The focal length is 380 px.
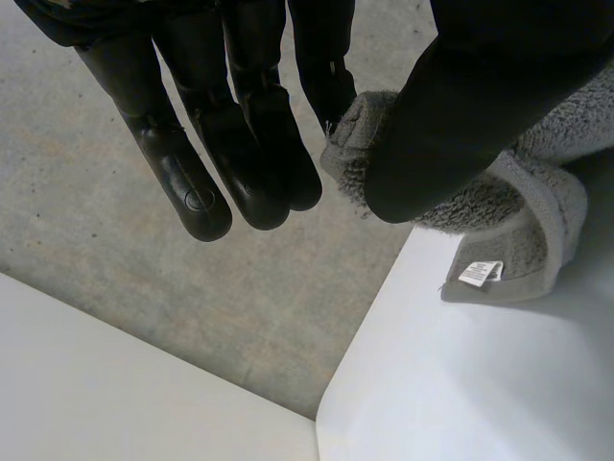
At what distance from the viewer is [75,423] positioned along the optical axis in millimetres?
416

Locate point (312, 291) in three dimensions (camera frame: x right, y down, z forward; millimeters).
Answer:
(7, 99, 646)

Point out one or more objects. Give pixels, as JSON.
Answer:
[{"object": "grey towel", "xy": [523, 226]}, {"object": "small white care label", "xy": [478, 273]}]

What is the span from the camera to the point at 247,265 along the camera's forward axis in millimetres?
636

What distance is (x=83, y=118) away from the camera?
599 mm

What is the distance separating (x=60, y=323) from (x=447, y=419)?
55.3cm

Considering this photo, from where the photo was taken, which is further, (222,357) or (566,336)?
(222,357)

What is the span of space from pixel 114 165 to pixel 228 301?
0.951 feet

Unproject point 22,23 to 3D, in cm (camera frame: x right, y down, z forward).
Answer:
(-44.3, -32.6, 58.1)

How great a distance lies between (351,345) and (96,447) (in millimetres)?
393

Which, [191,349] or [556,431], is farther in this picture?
[191,349]

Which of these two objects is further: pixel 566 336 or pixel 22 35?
pixel 22 35

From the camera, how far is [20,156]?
0.600 meters

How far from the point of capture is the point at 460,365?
13.13 inches

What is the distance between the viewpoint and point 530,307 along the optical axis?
28.6 cm

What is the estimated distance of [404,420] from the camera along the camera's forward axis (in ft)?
1.231

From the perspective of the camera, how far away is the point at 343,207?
63.6cm

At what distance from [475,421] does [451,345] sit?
0.284 ft
